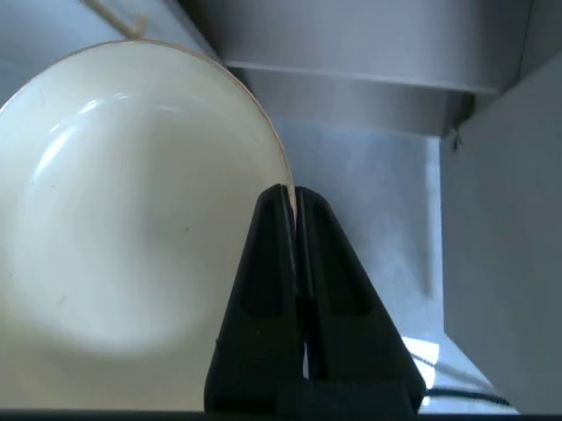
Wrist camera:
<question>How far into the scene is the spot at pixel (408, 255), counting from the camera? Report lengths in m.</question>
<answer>0.940 metres.</answer>
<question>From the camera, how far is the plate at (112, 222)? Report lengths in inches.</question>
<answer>Somewhere near 6.6 inches.</answer>
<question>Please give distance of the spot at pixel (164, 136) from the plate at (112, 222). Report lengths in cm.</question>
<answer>Estimated: 4.4 centimetres.</answer>
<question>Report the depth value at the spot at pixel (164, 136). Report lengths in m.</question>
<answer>Depth: 0.164 metres.</answer>
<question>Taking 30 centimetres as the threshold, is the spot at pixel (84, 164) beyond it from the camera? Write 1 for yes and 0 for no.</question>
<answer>0</answer>
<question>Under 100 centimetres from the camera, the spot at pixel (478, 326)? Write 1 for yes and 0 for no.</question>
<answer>1</answer>
